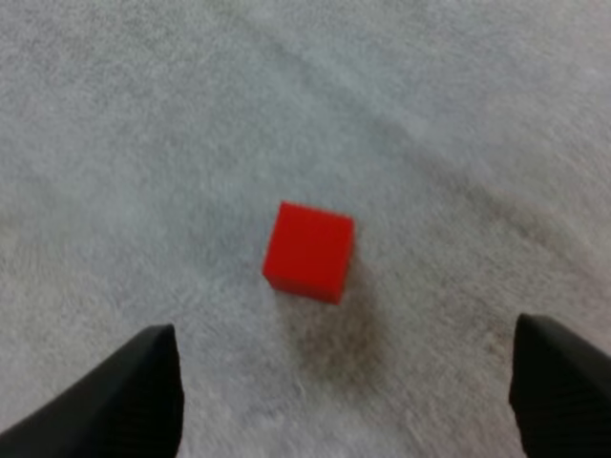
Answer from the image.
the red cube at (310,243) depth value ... 29.5 cm
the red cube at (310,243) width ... 4.1 cm
